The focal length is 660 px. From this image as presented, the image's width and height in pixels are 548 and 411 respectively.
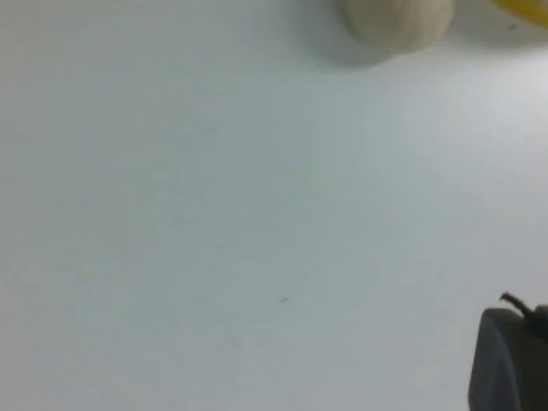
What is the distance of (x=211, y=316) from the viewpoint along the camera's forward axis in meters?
0.280

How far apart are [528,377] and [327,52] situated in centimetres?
25.1

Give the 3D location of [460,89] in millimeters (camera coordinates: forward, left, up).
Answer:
(352, -99, 62)

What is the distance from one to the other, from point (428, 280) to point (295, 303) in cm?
7.2

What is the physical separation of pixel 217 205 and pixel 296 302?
0.056 m

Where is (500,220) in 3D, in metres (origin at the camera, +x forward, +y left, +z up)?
(0.346, -0.118, -0.008)

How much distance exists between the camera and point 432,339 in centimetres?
32.0

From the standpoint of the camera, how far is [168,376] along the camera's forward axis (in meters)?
0.270

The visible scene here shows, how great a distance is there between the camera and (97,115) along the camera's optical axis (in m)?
0.276

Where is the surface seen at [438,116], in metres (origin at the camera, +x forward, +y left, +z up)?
(0.343, -0.086, 0.046)

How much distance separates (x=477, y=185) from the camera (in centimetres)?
34.4

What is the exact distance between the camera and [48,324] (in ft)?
0.841

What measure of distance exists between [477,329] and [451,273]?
31mm

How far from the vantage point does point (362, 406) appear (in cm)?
30.1

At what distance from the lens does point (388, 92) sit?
334 millimetres

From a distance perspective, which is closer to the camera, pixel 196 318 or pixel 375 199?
pixel 196 318

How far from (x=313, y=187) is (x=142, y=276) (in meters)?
0.090

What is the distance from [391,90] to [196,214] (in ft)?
0.403

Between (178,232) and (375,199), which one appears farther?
(375,199)

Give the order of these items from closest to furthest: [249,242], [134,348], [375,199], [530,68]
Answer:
[134,348] → [249,242] → [375,199] → [530,68]

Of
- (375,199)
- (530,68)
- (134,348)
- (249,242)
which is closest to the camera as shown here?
(134,348)

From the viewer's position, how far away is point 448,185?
338mm

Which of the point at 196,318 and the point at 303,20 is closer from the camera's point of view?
the point at 196,318
